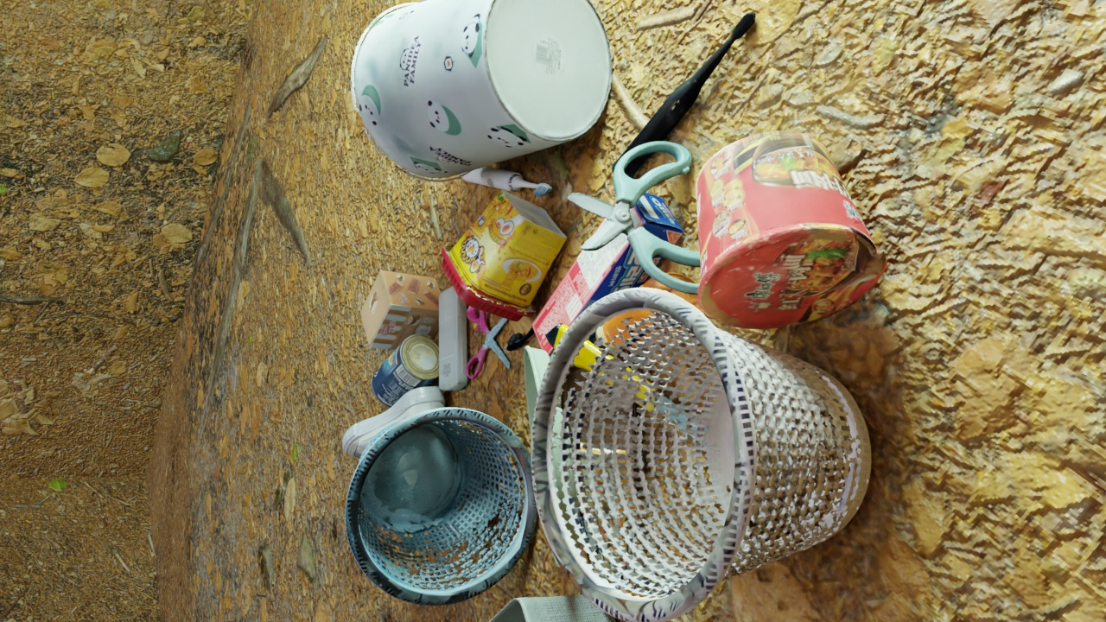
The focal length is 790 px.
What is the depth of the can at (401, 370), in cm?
119.3
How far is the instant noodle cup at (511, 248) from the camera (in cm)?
97.0
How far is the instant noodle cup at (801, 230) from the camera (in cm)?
62.1
